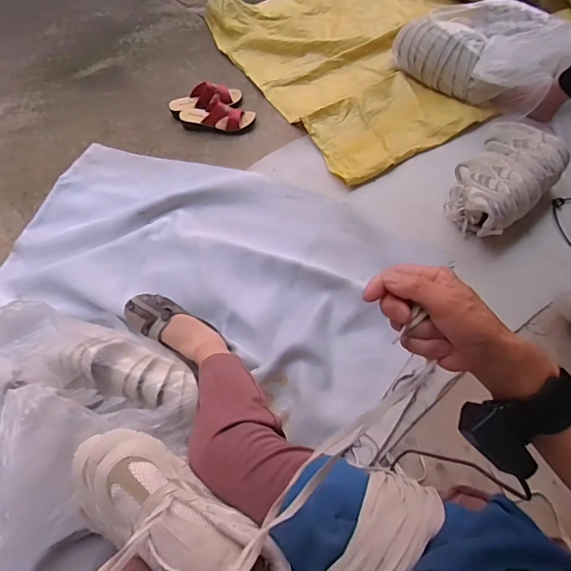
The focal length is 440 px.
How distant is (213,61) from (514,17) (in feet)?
3.42

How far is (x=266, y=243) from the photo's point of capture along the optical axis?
1113 millimetres

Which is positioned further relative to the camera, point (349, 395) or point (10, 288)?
point (10, 288)

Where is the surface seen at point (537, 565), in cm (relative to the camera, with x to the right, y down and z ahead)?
(23.5, 25.9, 42.7)

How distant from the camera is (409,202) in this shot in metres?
1.17

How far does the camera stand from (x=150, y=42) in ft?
5.53

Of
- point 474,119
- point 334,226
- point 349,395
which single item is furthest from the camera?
point 474,119

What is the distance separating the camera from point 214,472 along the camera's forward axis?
0.54 m

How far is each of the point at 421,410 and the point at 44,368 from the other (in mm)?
713

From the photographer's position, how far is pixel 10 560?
0.67 metres

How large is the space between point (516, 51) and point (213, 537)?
1.36 metres

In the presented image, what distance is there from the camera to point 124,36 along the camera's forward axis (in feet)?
5.59

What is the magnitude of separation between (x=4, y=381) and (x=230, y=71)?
1230mm

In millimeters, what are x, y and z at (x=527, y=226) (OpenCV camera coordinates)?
(662, -164, 1196)

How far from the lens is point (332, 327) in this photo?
971mm

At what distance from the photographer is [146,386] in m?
0.77

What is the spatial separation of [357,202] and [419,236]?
0.630 feet

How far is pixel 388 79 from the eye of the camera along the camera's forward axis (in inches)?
54.94

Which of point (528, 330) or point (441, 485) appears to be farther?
point (528, 330)

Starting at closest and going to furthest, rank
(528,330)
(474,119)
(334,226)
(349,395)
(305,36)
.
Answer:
(349,395) < (528,330) < (334,226) < (474,119) < (305,36)

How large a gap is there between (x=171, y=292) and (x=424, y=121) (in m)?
0.91

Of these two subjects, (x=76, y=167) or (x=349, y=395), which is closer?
(x=349, y=395)

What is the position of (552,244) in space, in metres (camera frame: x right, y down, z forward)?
(0.695, -0.108, 1.140)
